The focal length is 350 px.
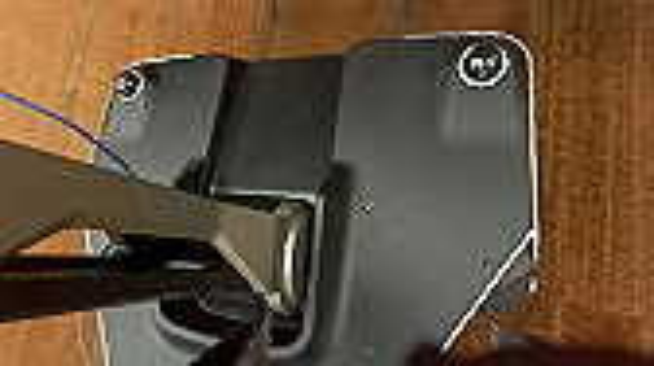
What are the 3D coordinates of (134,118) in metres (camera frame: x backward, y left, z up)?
(-0.557, 0.304, 0.102)

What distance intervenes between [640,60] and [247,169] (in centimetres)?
68.5

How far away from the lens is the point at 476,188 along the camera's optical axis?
0.37 m

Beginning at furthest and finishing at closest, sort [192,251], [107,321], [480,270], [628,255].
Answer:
[628,255]
[107,321]
[480,270]
[192,251]

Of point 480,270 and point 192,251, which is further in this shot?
point 480,270

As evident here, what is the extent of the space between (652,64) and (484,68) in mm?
426

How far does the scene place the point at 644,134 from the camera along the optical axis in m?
0.59

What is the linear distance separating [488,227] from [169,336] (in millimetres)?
396

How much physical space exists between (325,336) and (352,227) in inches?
4.61

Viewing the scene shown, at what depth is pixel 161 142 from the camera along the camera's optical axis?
52.7cm

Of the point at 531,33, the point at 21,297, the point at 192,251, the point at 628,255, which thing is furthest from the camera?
the point at 531,33

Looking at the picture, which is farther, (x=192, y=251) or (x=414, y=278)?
(x=414, y=278)

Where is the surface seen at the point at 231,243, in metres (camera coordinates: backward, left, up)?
(-0.313, 0.084, -0.054)

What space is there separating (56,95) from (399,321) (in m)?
1.17

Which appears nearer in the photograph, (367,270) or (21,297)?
(21,297)

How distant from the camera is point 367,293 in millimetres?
368

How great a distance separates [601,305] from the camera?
22.66 inches

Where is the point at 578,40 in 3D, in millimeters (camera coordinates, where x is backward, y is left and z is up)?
(-633, -454, 257)

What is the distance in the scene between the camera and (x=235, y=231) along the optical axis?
0.32m

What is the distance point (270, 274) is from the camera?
1.164 ft

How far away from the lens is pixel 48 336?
35.95 inches

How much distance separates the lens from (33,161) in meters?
0.18

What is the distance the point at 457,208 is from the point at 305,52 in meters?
0.56
